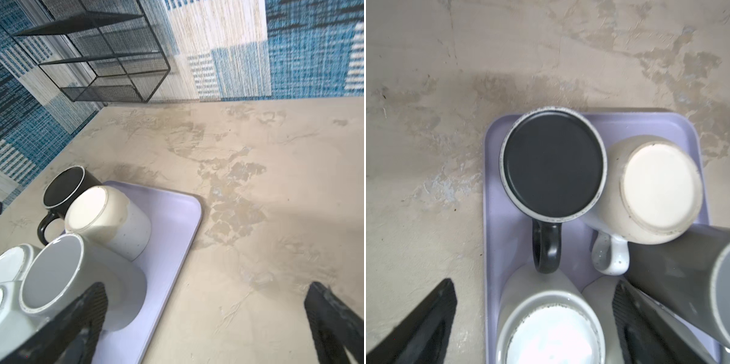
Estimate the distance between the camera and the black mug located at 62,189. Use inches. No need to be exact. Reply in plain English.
Roughly 13 in from the viewpoint.
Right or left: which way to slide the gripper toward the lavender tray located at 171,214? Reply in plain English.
Left for the lavender tray located at 171,214.
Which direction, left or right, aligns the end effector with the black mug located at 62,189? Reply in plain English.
Left for the black mug located at 62,189.
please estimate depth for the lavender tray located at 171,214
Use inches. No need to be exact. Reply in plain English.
14 in.
